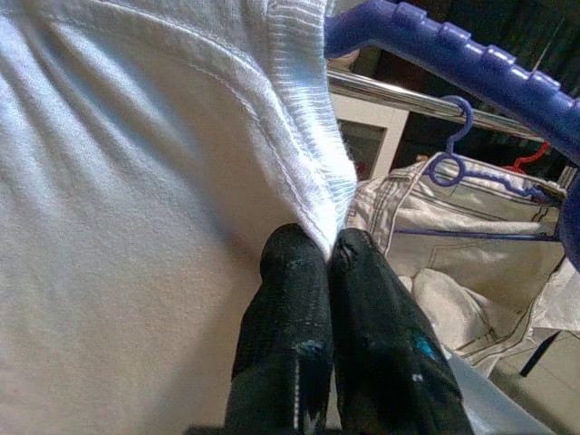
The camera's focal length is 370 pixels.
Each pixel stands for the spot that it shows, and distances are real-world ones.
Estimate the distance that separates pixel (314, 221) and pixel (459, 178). about 0.456 metres
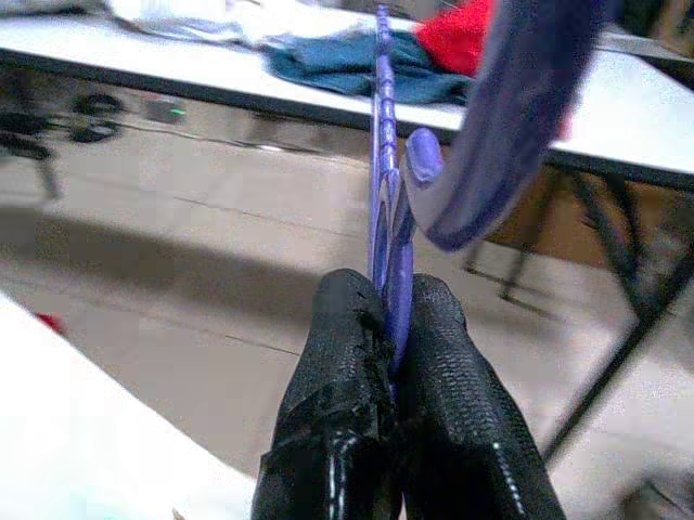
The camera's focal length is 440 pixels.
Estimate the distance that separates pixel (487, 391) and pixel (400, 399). about 0.013 metres
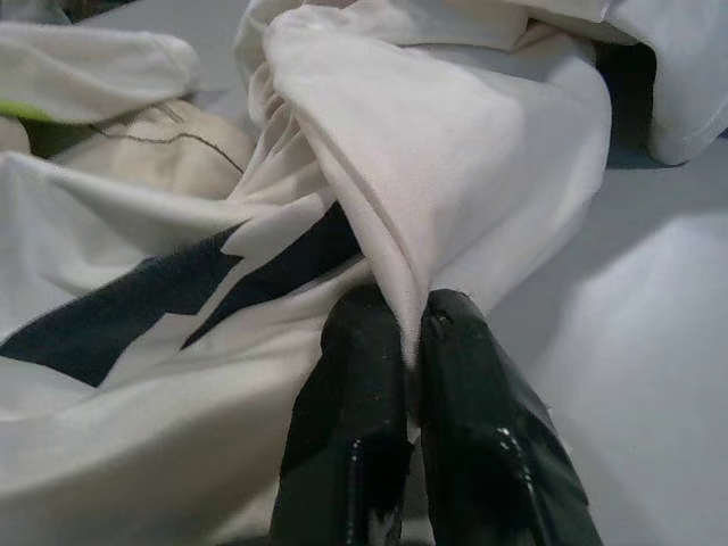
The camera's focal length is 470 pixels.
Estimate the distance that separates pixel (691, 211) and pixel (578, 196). about 0.040 metres
